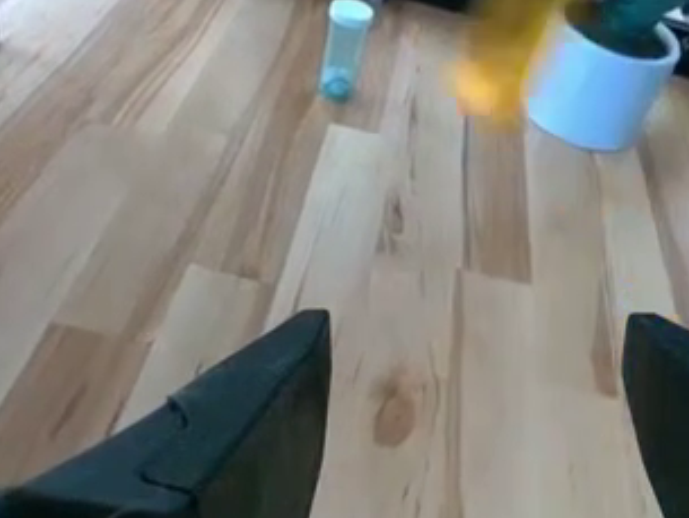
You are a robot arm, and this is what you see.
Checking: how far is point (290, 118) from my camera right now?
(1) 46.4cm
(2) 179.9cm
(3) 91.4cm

(1) 46.4cm

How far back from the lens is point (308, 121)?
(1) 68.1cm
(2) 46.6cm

(2) 46.6cm

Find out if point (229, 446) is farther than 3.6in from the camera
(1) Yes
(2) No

(2) No

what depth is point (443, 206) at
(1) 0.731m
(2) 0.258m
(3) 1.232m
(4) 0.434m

(4) 0.434m

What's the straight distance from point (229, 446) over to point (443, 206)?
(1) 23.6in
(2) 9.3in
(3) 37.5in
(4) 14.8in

(4) 14.8in

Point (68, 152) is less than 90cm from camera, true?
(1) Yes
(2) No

(1) Yes

